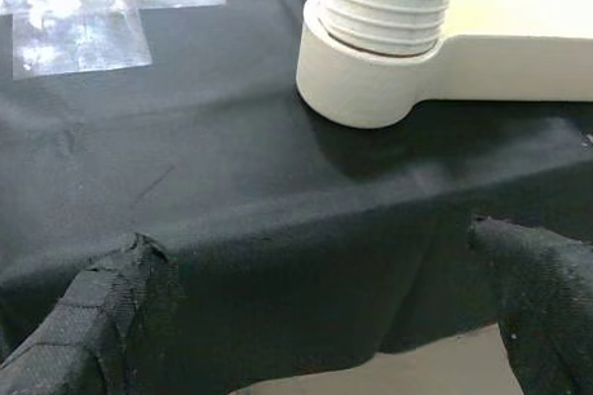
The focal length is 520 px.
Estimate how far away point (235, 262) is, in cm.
19.3
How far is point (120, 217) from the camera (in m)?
0.189
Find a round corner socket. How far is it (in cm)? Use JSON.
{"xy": [357, 88], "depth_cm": 21.9}
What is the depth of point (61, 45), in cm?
24.6
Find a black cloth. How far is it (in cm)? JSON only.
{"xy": [313, 231], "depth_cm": 20.2}
